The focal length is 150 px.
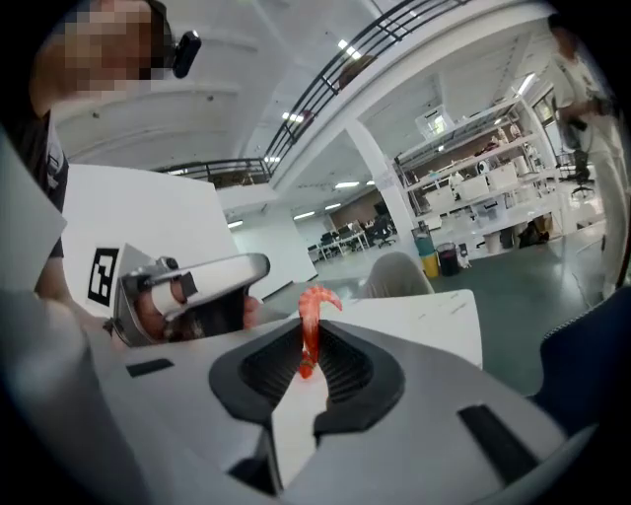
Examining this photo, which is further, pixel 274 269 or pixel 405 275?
pixel 274 269

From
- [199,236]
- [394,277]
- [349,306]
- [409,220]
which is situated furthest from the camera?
[409,220]

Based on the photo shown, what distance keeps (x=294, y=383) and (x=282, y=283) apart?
14.769ft

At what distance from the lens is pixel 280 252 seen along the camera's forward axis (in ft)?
15.820

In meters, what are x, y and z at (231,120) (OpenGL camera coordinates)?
(-2.395, 3.764, -3.177)

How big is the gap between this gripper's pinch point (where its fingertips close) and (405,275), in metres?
0.720

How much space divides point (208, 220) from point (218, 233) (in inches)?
6.28

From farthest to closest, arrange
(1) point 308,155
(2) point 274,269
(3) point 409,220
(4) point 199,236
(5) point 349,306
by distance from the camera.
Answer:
1. (2) point 274,269
2. (1) point 308,155
3. (3) point 409,220
4. (4) point 199,236
5. (5) point 349,306

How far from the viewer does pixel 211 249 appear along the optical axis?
3.799 feet

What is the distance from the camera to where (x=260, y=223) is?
4620mm

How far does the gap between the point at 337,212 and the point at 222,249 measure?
19.970 ft

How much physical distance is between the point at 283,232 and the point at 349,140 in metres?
3.513

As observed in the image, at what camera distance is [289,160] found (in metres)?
2.698

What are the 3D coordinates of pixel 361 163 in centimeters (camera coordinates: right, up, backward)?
(138.2, 250.1, -382.4)

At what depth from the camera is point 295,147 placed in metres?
2.463

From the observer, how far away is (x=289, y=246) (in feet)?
16.637

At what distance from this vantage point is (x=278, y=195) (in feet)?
11.688

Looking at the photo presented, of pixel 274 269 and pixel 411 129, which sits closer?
pixel 411 129

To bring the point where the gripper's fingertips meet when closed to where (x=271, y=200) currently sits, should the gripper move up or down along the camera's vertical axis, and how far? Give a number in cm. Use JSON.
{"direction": "up", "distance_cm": 127.9}

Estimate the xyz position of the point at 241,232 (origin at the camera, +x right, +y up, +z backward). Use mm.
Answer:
(-2179, 530, -4200)

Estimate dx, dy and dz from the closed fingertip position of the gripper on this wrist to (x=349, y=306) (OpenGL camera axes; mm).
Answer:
(146, -165, -437)

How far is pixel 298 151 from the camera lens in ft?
8.067

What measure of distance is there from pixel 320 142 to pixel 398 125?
76.82 inches

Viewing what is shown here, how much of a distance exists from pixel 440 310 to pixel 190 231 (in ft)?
5.320

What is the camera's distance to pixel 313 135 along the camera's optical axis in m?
2.116

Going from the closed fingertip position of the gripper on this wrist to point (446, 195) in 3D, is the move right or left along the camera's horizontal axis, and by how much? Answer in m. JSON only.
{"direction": "right", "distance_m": 1.578}

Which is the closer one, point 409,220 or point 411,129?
point 409,220
